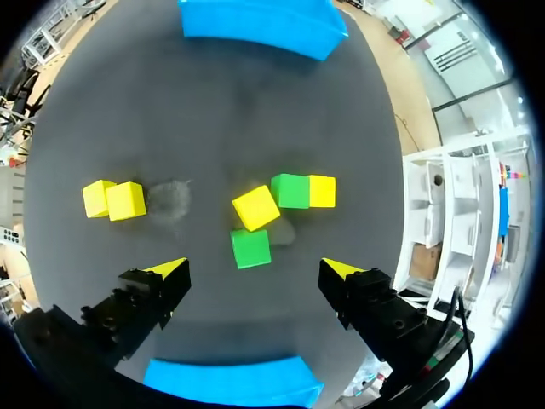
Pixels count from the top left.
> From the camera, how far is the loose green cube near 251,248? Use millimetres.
about 145mm
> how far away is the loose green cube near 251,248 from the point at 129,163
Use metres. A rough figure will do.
about 0.15m
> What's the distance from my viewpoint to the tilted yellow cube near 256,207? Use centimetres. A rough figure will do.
about 15cm
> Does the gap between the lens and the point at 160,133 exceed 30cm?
no
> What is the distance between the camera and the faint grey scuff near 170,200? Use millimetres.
about 159mm
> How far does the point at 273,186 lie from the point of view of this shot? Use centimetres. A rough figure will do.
about 17cm
